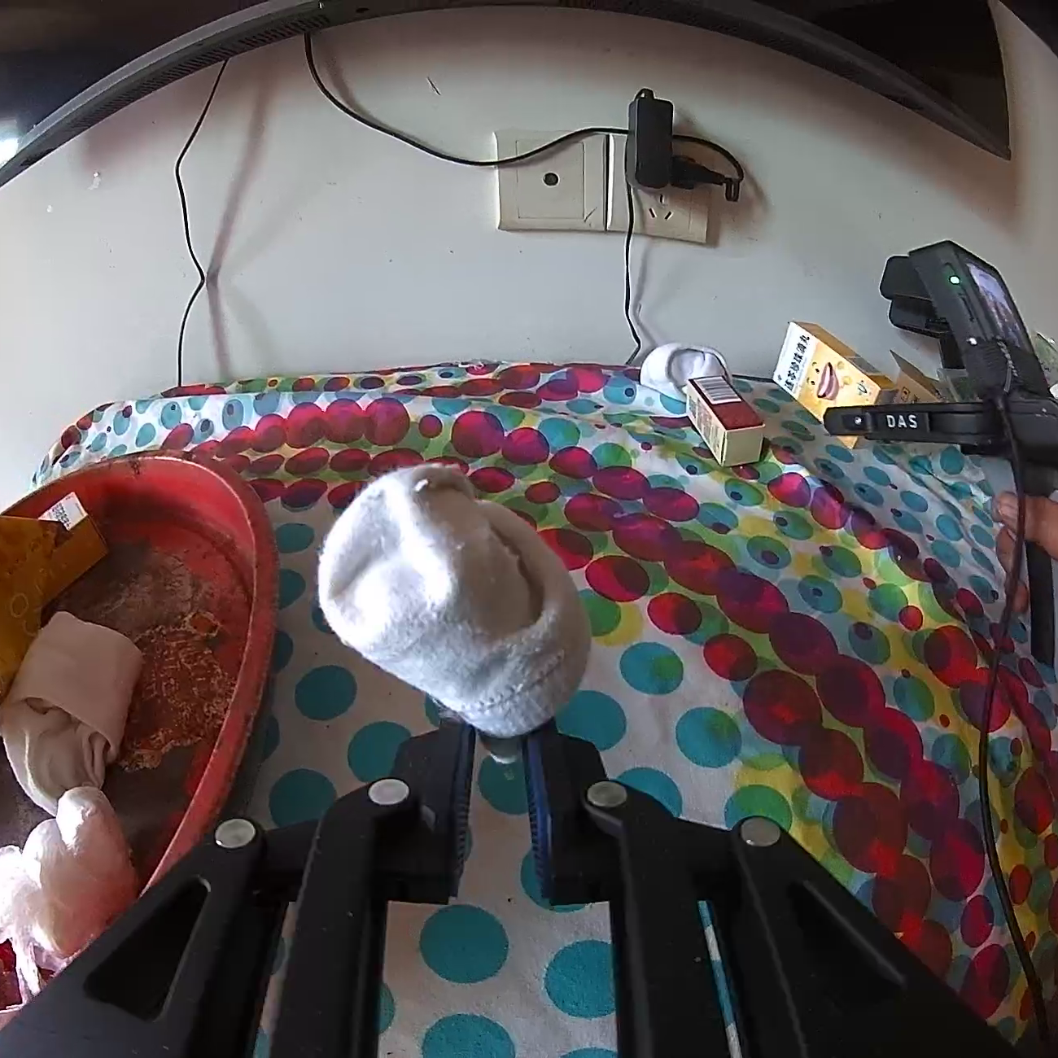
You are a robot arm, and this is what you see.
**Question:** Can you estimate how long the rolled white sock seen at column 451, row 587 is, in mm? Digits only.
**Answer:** 57

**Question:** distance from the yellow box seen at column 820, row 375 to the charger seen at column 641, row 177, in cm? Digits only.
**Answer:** 18.1

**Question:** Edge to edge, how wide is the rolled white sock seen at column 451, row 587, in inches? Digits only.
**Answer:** 1.5

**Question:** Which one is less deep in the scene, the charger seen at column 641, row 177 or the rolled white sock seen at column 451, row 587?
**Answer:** rolled white sock

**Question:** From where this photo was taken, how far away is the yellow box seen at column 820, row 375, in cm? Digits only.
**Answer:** 26.5

